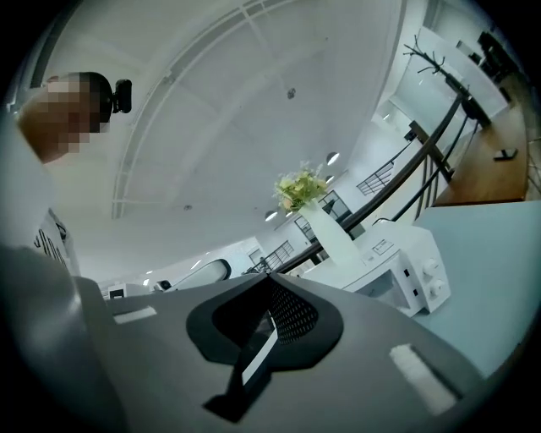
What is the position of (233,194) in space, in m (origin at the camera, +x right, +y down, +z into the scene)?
(-1.171, -0.548, 3.924)

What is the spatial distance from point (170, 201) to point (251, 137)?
249.4cm

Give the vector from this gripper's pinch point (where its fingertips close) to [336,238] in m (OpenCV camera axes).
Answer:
(0.218, 0.030, 0.273)

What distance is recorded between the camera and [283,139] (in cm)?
334.6

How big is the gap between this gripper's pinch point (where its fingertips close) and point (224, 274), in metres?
0.051

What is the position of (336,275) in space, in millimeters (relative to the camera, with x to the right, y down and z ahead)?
(201, 192, 343)

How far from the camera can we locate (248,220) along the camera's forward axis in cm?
534.8

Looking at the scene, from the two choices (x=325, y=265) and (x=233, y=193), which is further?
(x=233, y=193)

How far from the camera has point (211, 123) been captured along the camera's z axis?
6.600 feet

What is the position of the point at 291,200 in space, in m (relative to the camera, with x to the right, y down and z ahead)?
(0.066, -0.040, 0.412)

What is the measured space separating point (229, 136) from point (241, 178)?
1.322m

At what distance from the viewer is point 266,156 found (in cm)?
353.2

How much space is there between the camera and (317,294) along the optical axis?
0.231 ft

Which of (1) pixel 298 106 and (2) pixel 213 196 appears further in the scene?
(2) pixel 213 196

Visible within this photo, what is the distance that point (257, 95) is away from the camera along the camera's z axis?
199.4 centimetres

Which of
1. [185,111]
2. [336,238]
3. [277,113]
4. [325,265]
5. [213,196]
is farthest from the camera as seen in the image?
[213,196]

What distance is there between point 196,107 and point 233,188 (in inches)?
93.07

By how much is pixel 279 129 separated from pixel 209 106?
1.846 m

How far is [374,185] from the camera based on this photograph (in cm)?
453.0

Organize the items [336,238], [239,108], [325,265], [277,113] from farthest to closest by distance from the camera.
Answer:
[277,113] → [239,108] → [325,265] → [336,238]

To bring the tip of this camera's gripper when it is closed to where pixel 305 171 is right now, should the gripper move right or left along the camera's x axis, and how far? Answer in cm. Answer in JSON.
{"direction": "right", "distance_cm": 12.2}

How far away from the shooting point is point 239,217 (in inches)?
191.91

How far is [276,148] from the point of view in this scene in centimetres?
349.9

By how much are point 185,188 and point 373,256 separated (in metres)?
3.396

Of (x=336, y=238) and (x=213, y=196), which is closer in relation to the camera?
(x=336, y=238)

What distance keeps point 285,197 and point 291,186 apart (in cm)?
4.4

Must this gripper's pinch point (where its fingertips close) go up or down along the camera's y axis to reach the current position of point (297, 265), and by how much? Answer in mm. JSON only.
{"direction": "down", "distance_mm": 391}
